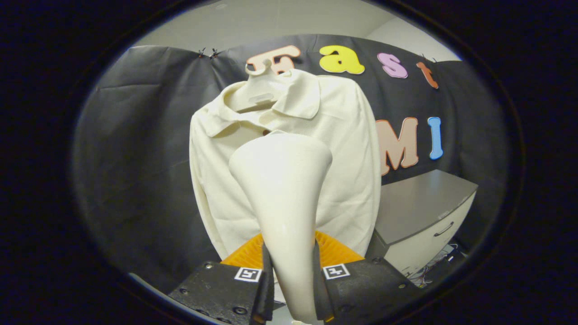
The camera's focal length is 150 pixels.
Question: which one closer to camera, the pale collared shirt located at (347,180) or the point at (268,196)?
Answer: The point at (268,196).

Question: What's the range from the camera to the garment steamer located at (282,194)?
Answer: 103 mm.

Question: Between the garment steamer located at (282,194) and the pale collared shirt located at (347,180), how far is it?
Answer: 180 mm.

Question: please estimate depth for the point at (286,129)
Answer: 234 mm.

